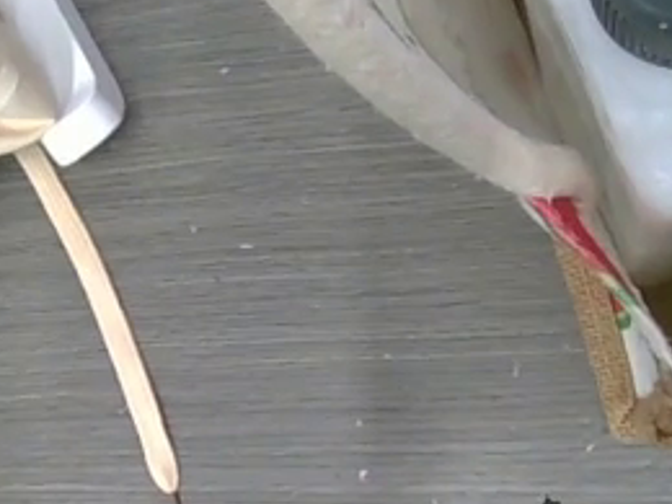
Query: For this image, determine the depth of the surface at (78, 412). Answer in cm. Tell me briefly.
Result: Around 37.6 centimeters.
Query: Work out how far the surface at (29, 202) is from the camera's viewpoint. Answer in cm. Tell me briefly.
Result: About 39.1 centimeters from the camera.
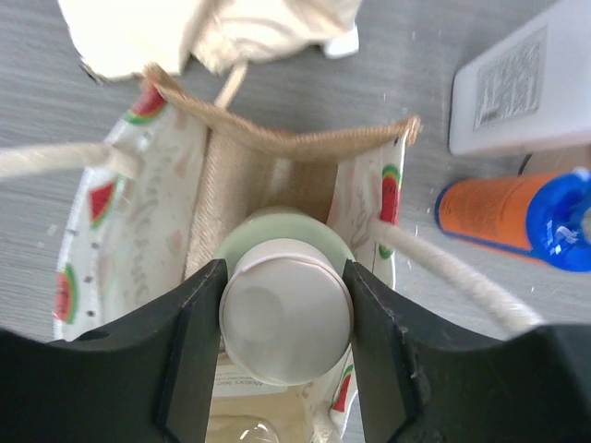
Query: For this image, determine the depth of the surface at (346, 139). Answer in cm. Tell me briefly.
Result: Around 18.2 centimeters.
Query: Work out how far the surface at (456, 332) is from the camera's viewpoint. Answer in cm. Tell me briefly.
Result: About 7.5 centimeters from the camera.
